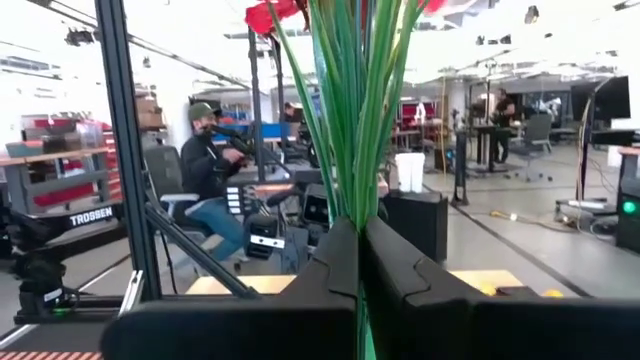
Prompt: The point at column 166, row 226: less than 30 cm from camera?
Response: No.

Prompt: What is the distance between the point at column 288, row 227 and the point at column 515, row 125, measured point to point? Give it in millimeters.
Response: That's roughly 5777 mm.

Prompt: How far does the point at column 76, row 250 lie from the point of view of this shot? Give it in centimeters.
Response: About 71.2 cm.

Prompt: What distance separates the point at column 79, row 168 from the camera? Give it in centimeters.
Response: The camera is 393.6 cm from the point at column 79, row 168.

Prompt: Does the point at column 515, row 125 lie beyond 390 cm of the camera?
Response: Yes.

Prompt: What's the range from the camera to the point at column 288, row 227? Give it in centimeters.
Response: 44.7 cm from the camera.

